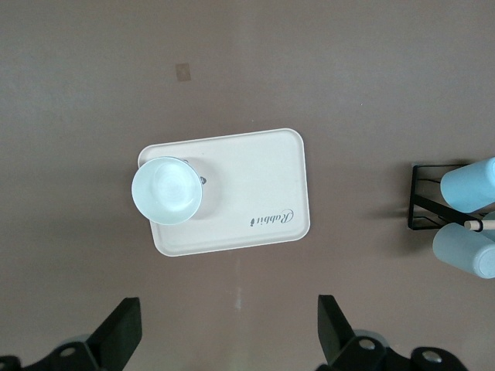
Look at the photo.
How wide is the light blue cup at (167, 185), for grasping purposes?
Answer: Approx. 4.7in.
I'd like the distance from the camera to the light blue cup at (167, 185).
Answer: Approx. 21.7in.
